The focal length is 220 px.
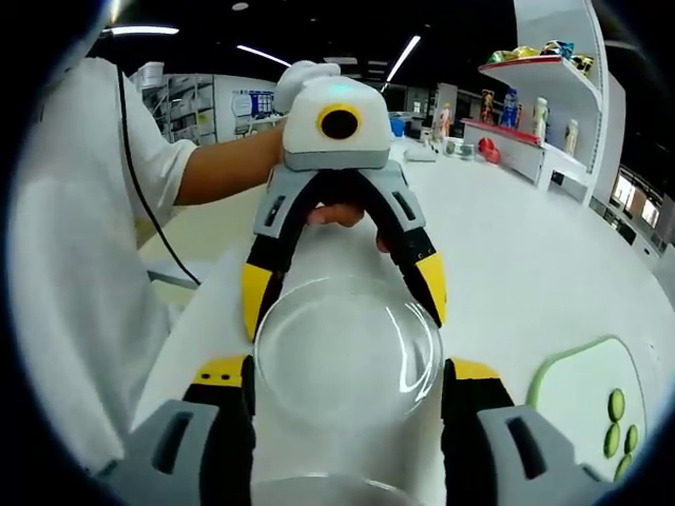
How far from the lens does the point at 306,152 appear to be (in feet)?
0.455

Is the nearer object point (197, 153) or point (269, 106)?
point (197, 153)

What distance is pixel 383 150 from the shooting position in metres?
0.145

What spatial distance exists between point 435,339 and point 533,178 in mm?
789

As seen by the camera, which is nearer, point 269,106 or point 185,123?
point 185,123

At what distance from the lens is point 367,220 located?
10.17 inches

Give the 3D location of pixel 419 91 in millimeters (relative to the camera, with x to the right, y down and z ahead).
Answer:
(2011, -4825, 5077)

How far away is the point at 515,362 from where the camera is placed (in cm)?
11.1

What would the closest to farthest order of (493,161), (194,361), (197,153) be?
(194,361) → (197,153) → (493,161)

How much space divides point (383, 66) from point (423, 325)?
6.992m

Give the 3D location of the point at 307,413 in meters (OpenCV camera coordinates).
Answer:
(-0.023, 0.084, 0.093)

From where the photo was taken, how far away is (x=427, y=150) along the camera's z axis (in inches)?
21.65

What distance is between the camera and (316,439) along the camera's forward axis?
0.268 feet

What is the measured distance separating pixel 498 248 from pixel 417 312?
6.18 inches

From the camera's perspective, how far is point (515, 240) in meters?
0.241

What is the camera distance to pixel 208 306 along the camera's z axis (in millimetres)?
145

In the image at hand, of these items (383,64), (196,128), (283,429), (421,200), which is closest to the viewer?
(283,429)

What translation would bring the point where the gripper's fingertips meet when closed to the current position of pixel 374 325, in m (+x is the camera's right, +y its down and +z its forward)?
(0.004, -0.008, 0.014)

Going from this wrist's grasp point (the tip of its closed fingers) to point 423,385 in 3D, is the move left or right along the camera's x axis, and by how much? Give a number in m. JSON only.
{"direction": "right", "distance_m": 0.030}

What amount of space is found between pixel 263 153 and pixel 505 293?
11.65 inches

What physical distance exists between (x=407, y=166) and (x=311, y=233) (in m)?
0.368

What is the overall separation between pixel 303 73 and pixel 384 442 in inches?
8.97

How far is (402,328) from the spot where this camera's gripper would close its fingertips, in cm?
2.6

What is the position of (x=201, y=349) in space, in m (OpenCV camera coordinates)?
(-0.101, 0.065, 0.115)

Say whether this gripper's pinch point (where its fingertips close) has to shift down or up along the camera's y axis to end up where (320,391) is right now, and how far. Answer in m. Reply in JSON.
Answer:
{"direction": "down", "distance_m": 0.020}

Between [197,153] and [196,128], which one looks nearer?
[197,153]

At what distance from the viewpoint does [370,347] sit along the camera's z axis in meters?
0.129
